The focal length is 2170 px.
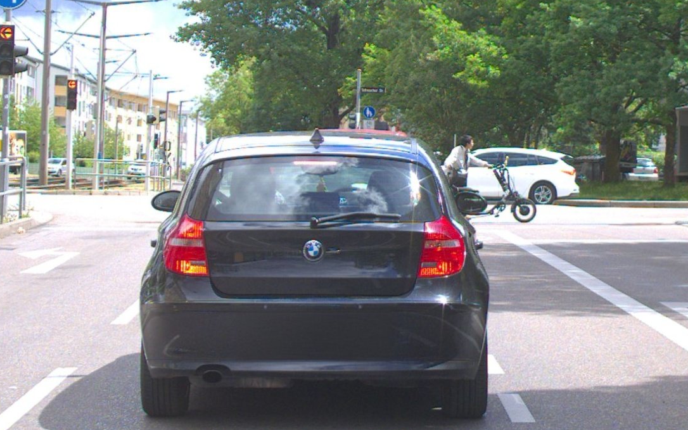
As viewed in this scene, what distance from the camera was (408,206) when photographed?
35.3 ft

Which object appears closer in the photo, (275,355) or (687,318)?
(275,355)

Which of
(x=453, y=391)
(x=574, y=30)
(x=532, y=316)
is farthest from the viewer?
(x=574, y=30)

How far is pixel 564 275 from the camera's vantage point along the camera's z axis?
21724 mm

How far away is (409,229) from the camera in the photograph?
33.3 feet

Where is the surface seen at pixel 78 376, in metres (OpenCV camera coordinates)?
(-1.55, 0.93, 12.72)

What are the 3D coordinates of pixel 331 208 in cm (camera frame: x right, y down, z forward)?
(-6, -3, 1070)

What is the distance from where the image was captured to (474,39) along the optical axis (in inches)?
2764

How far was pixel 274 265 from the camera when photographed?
33.1 feet

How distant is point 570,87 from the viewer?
72.6 meters

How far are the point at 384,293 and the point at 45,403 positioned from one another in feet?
8.02

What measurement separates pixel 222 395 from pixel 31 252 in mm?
15361

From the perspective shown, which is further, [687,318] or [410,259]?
[687,318]

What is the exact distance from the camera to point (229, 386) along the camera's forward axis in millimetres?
10267

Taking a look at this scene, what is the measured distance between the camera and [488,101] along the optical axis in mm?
76596

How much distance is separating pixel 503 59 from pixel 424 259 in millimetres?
59982

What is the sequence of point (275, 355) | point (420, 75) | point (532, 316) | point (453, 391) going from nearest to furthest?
point (275, 355) → point (453, 391) → point (532, 316) → point (420, 75)

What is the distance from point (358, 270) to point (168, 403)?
4.06 ft

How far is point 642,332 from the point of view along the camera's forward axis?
15.9 metres

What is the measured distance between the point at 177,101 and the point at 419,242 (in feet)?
206

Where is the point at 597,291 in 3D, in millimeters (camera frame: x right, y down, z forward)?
(2336, 701, 19949)

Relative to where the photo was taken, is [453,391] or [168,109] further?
[168,109]

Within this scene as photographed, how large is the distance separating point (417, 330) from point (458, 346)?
21 centimetres
